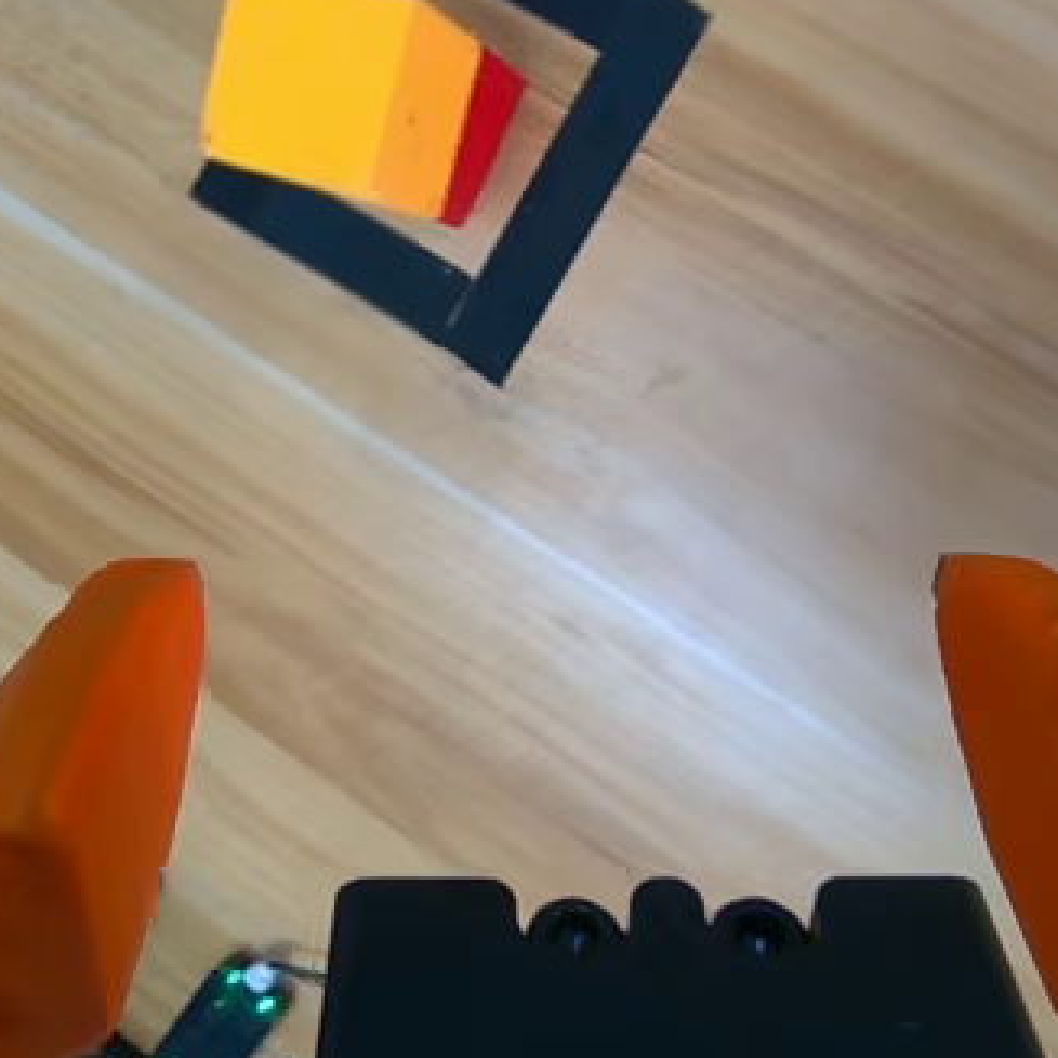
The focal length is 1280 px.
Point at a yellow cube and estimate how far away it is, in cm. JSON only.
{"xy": [339, 95], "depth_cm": 24.1}
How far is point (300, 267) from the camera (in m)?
0.336
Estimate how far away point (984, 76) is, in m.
0.282
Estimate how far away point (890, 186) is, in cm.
29.1
